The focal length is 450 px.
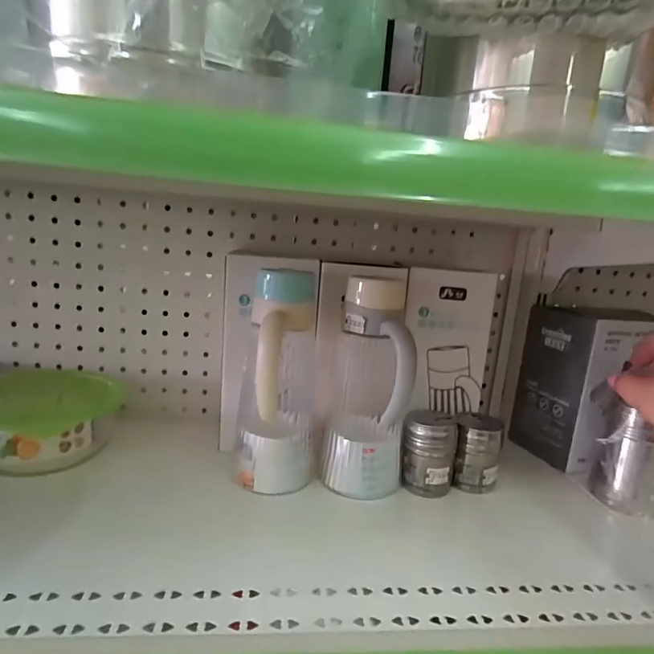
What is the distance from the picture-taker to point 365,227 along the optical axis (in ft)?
1.838

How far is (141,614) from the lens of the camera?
276mm

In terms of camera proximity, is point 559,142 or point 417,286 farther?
point 417,286

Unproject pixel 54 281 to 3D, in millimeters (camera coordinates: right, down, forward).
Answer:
(-320, -53, 530)

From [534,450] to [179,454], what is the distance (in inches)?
16.38

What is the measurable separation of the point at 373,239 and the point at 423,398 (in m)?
0.206

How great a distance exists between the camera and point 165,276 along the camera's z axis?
54.1 centimetres

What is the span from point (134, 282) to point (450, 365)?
0.380 m

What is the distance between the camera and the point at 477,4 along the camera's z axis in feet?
0.701

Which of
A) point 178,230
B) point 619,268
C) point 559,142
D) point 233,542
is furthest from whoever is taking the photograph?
point 619,268

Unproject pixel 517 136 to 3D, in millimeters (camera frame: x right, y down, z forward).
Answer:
(110, -110, 259)

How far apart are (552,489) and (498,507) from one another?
0.265 ft

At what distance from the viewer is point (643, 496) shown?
0.432m

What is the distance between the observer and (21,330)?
0.534 metres

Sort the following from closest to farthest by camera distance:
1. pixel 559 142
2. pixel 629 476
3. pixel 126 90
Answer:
pixel 126 90 → pixel 559 142 → pixel 629 476

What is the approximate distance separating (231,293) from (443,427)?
0.815ft

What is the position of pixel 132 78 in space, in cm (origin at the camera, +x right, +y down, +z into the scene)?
(-8.6, -11.0, 20.0)

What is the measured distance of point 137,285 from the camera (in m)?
0.541

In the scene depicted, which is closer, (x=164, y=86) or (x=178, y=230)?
(x=164, y=86)

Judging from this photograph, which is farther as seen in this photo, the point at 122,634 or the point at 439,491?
the point at 439,491

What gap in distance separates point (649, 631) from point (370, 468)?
0.221 metres

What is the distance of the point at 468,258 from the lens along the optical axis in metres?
0.578

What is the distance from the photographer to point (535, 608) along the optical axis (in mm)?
305
